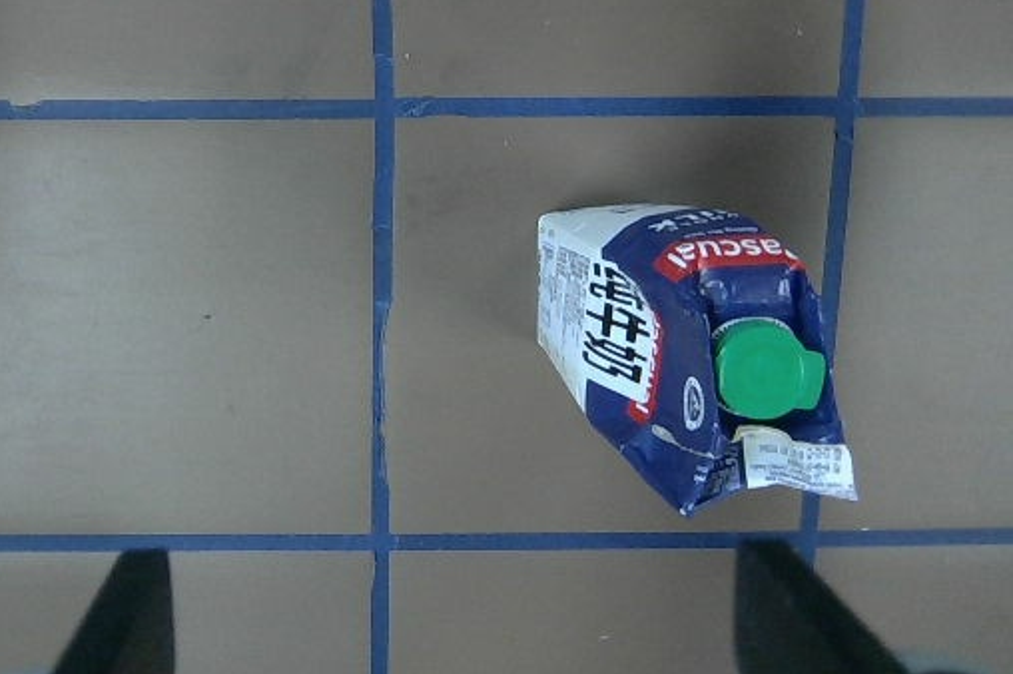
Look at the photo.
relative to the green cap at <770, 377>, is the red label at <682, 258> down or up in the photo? up
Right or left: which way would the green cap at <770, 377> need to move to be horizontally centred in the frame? left
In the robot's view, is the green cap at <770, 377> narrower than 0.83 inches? No
